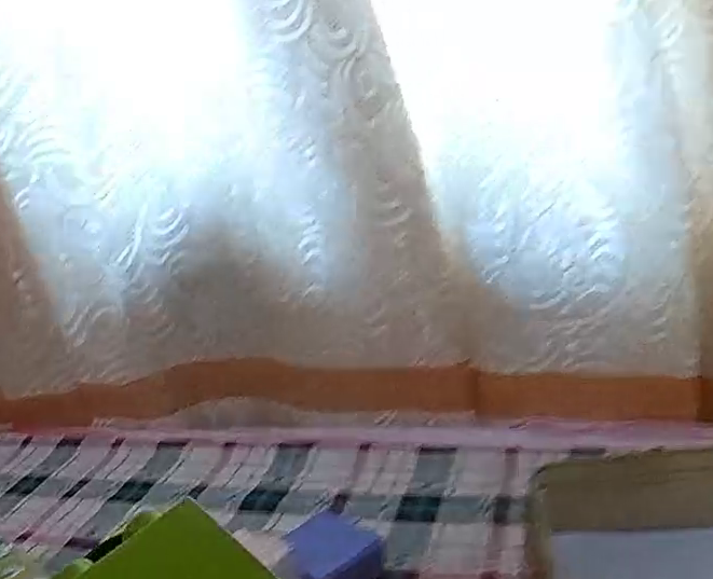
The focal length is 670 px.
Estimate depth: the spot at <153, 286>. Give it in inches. 17.3 inches.
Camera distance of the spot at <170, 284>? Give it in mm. 444 millimeters.
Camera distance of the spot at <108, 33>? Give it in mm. 389 millimeters.
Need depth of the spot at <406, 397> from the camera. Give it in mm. 405 millimeters.
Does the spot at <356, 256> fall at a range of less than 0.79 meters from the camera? Yes.
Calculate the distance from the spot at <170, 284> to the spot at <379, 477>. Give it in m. 0.199 meters.
